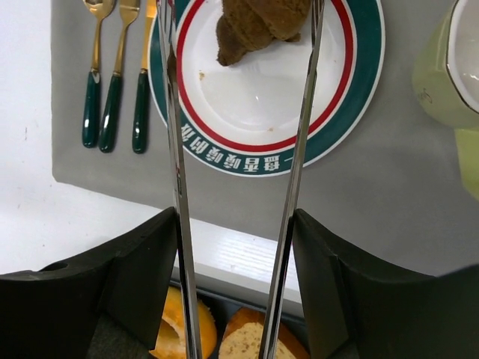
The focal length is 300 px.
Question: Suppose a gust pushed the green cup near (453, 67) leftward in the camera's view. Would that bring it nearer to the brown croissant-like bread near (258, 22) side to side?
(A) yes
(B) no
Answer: (A)

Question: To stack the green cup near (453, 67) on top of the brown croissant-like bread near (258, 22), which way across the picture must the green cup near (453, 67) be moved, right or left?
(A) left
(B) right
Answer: (A)

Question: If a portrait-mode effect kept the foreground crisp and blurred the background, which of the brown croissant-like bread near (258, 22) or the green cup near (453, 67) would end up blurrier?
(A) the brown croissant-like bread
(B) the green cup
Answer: (A)

